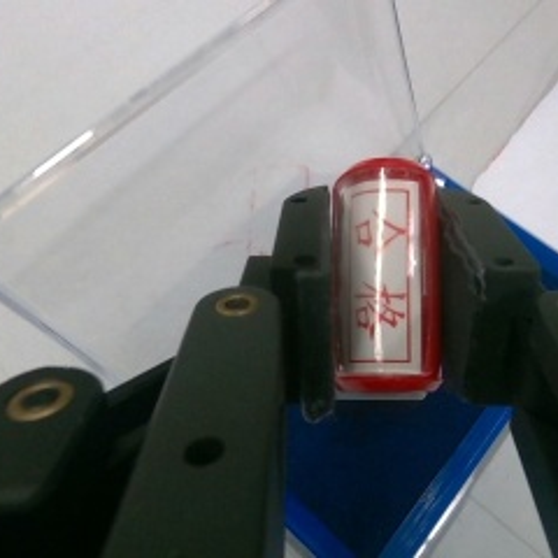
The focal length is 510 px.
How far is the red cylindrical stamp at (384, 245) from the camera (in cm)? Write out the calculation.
True size ~ 4.8 cm
Endpoints: (383, 159), (387, 393)
Size in the image = sqrt((387 - 383)**2 + (393 - 159)**2) = 234 px
Distance = focal length * true size / size in the image = 510 * 4.8 / 234 = 10.5 cm
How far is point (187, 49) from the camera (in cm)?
24.7
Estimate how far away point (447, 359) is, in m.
0.100
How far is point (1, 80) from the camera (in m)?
0.236
